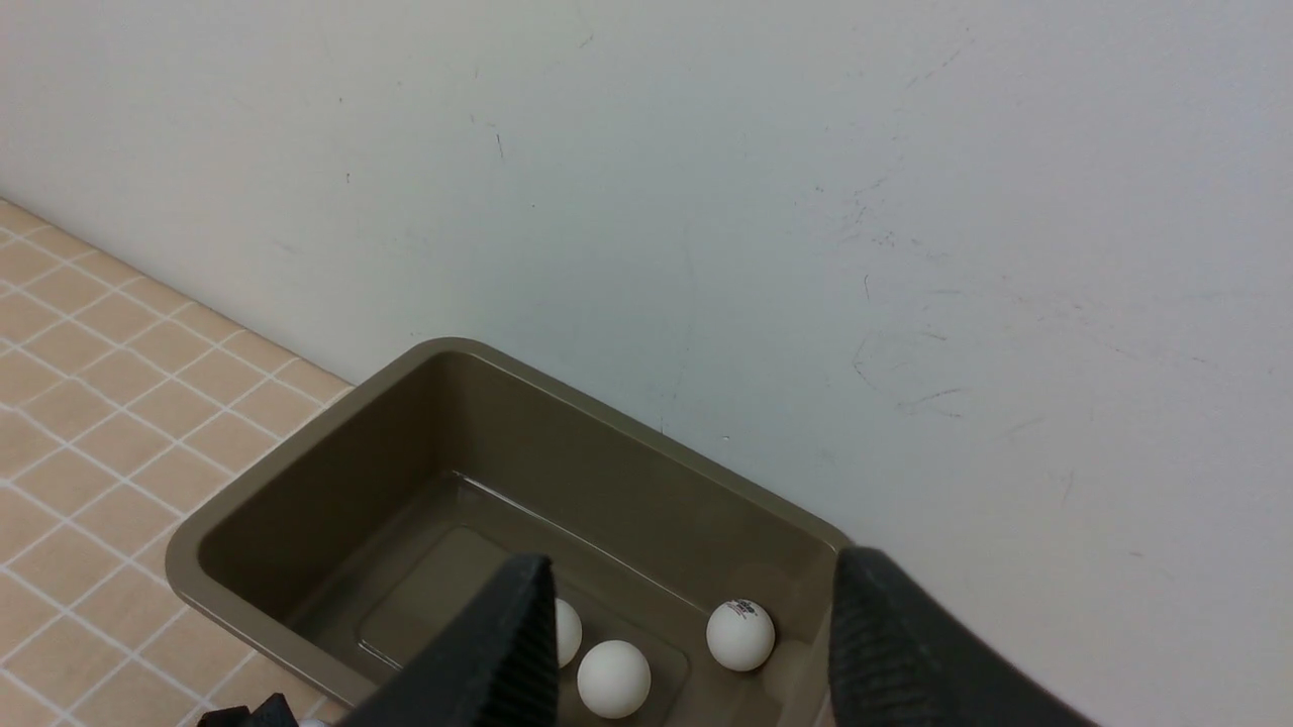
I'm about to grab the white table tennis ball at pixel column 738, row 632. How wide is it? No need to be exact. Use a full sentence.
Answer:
In reality, the white table tennis ball at pixel column 738, row 632 is 4 cm wide.
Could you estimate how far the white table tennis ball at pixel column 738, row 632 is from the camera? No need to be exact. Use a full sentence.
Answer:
The estimated depth of the white table tennis ball at pixel column 738, row 632 from the camera is 53 cm.
